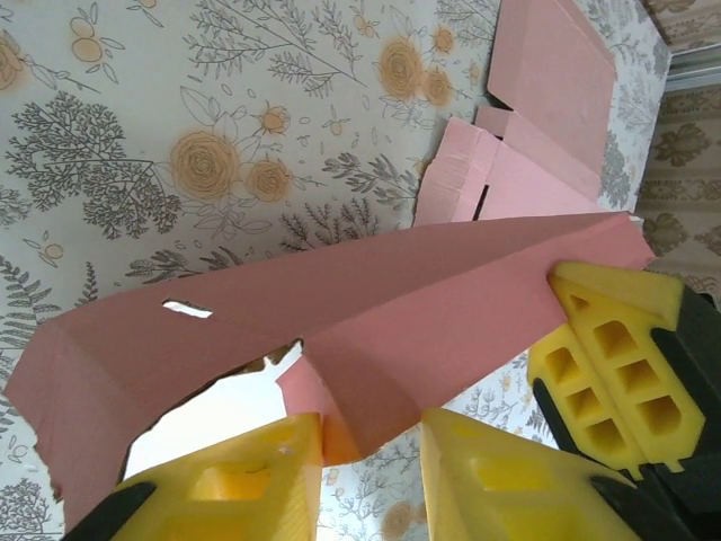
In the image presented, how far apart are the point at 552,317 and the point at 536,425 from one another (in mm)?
482

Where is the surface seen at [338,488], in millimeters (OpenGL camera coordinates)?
(-22, -181, -364)

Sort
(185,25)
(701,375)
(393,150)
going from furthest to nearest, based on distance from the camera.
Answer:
(393,150)
(185,25)
(701,375)

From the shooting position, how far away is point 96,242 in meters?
0.232

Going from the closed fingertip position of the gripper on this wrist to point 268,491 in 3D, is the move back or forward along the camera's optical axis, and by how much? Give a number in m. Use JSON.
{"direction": "back", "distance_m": 0.031}

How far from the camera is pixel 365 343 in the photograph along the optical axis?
0.335 ft

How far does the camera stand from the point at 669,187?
66.5cm

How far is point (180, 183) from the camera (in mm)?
254

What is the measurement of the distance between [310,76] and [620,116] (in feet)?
1.548

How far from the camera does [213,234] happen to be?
0.270m

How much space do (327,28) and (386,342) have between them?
0.266 meters

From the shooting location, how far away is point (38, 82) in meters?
0.208

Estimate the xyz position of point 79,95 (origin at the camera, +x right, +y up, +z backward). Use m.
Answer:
(-0.143, 0.088, -0.218)

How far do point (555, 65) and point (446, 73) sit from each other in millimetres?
160

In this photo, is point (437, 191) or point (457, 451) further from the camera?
point (437, 191)

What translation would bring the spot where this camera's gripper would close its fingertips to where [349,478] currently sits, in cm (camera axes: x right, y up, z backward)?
(-1.4, -14.1, -27.6)

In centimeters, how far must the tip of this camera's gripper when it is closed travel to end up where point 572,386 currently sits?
8.0

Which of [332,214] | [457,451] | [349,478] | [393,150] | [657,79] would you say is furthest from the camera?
[657,79]

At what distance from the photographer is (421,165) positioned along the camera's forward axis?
36.8 centimetres

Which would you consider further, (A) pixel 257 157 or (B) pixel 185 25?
(A) pixel 257 157

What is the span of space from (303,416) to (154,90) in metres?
0.224

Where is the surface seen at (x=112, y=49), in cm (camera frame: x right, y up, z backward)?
(-13.0, 11.4, -22.4)

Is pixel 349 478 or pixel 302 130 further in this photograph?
pixel 349 478

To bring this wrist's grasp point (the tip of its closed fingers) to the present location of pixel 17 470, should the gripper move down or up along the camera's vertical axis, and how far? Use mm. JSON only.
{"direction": "down", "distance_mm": 69}

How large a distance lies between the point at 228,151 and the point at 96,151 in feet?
0.232

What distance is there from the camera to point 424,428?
0.087 m

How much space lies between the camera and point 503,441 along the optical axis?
0.246 feet
